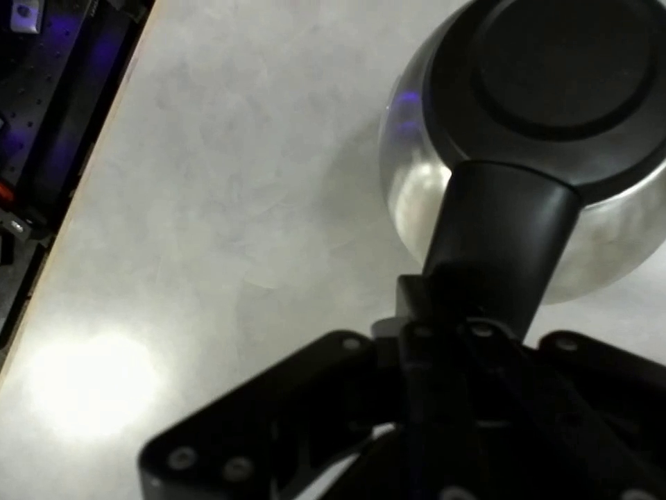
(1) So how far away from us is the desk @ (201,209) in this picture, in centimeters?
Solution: 44.7
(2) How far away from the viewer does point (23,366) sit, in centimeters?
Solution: 49.6
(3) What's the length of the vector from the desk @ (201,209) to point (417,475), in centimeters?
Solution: 40.1
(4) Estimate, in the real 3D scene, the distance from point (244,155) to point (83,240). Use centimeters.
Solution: 18.0
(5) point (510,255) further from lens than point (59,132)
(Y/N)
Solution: N
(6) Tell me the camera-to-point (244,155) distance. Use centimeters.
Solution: 43.7
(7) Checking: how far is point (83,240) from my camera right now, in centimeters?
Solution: 48.1
